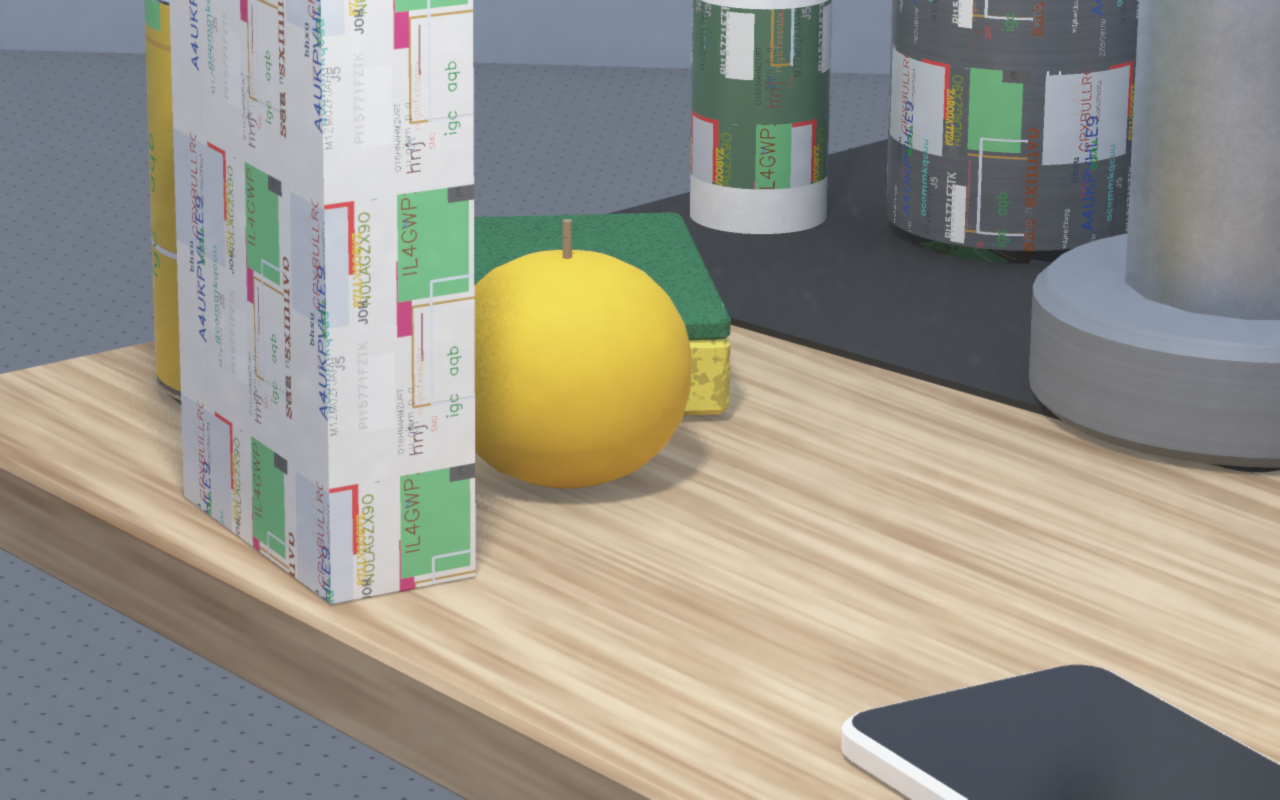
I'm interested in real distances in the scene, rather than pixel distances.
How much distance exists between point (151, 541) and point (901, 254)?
333 millimetres

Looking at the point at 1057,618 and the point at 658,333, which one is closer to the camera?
the point at 1057,618

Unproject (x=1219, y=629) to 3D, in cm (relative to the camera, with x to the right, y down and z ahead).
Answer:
(14.1, 5.6, 95.6)

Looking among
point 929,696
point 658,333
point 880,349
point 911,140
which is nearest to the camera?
point 929,696

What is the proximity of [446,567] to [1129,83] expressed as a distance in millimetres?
359

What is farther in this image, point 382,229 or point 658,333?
point 658,333

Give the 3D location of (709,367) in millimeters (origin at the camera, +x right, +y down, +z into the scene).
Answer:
(19, -9, 1095)

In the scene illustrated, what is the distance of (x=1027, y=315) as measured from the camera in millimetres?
1195

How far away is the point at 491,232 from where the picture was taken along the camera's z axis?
1174 millimetres

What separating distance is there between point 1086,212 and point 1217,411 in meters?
0.195

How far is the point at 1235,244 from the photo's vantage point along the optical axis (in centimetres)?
106.8

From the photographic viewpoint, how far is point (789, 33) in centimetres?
125.8

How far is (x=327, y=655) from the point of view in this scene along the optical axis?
3.135 feet

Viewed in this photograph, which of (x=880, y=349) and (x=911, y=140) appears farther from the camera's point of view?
(x=911, y=140)

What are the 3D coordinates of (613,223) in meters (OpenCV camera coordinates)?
(-0.008, -0.053, 1.184)

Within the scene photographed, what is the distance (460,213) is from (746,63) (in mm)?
324

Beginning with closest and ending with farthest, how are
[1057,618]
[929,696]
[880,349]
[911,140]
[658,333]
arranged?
[929,696], [1057,618], [658,333], [880,349], [911,140]

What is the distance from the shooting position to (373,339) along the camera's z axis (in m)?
0.950

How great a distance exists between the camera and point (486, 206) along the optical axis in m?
3.857

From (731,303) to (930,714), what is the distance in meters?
0.338

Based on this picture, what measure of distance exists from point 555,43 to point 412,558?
347.2cm

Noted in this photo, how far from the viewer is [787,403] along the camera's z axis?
3.673ft

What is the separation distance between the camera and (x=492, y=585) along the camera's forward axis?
980 mm
